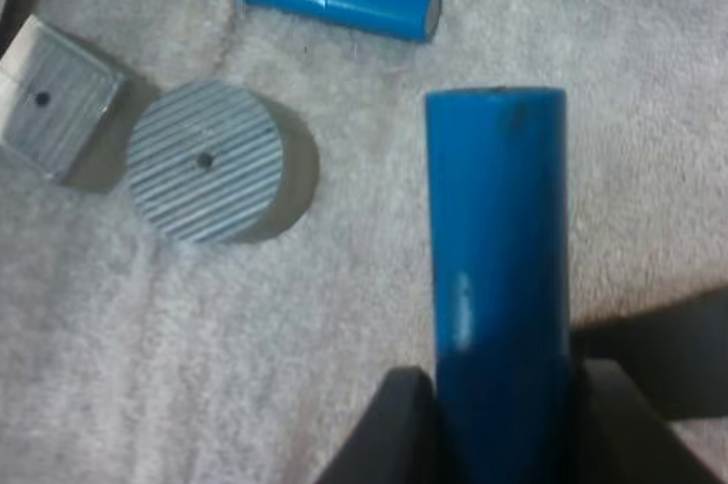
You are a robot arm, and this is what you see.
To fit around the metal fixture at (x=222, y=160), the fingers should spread 55 mm.
